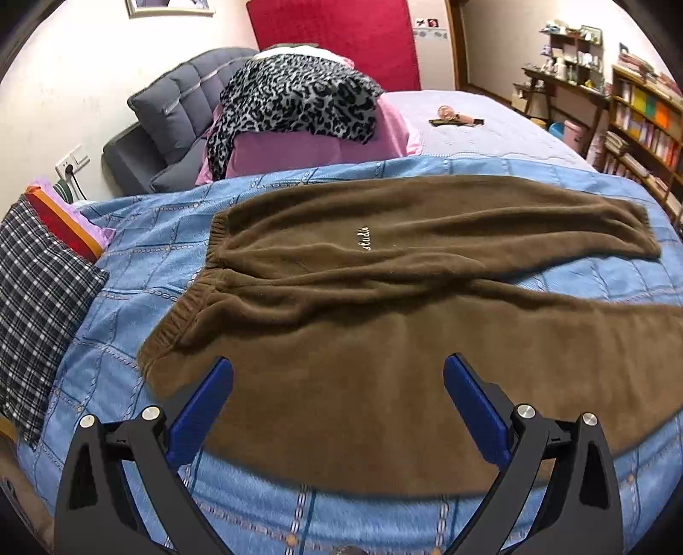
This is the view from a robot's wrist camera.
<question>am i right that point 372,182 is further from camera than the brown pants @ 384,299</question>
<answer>Yes.</answer>
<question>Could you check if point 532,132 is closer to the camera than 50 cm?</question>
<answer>No.</answer>
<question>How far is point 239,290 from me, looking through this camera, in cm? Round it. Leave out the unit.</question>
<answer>32</answer>
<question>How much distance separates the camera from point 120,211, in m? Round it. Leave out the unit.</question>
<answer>0.57</answer>
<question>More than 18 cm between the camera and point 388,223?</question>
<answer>Yes.</answer>
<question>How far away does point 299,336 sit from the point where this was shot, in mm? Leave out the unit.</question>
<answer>271</answer>
